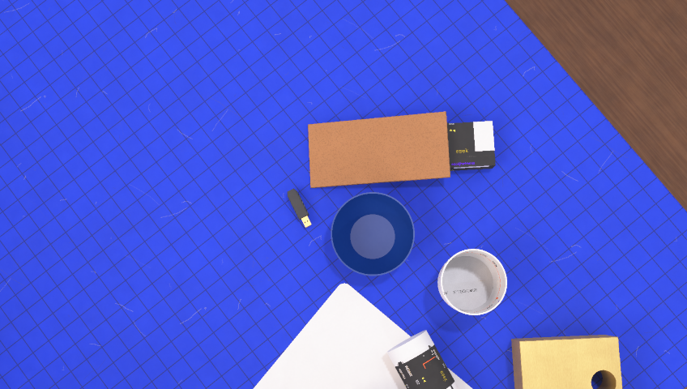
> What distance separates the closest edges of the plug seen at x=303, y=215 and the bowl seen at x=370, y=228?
1.4 inches
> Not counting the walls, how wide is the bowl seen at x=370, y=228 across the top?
3.7 inches
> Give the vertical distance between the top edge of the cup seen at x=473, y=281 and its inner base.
2.9 inches
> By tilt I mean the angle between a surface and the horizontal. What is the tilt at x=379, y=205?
61 deg
